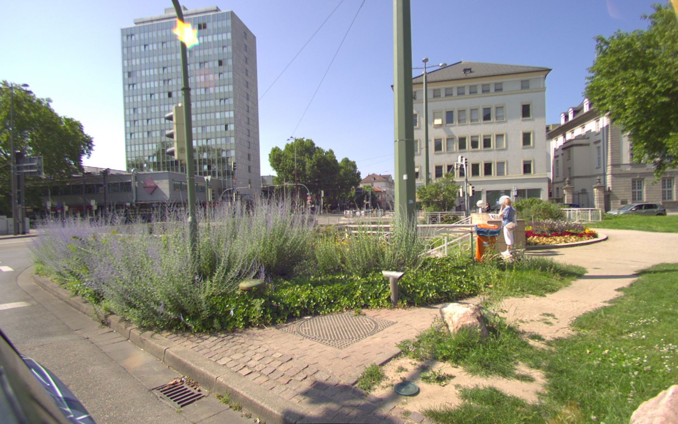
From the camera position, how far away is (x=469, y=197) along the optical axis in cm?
2990

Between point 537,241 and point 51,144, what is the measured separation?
64.8 m

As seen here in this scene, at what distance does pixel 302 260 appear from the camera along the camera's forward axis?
6.61 meters

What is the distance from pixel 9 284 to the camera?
838 centimetres

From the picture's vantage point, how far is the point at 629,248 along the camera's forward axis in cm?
1066

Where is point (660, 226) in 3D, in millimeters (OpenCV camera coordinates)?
(17619, 825, 19019)

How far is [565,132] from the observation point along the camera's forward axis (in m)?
57.8

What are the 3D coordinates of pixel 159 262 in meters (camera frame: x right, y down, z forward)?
(-2.95, 0.85, 5.95)

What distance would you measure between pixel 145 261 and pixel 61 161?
62.8m

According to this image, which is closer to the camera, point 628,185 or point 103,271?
point 103,271

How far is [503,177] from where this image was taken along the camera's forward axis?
47646 mm

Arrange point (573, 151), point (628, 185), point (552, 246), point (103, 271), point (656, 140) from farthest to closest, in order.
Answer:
point (573, 151)
point (628, 185)
point (656, 140)
point (552, 246)
point (103, 271)

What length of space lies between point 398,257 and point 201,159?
261 ft

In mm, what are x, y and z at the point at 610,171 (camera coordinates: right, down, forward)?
(35394, -4841, 45127)

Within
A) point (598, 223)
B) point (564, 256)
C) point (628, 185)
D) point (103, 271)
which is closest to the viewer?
point (103, 271)

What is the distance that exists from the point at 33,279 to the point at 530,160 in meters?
51.6

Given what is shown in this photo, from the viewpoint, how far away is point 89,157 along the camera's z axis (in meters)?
64.4

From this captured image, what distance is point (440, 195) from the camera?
26.5m

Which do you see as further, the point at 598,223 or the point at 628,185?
the point at 628,185

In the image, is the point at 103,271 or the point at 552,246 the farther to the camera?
the point at 552,246

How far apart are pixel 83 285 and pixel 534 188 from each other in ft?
167

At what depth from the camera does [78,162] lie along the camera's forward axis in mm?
61100

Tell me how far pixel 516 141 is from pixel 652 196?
1708 cm
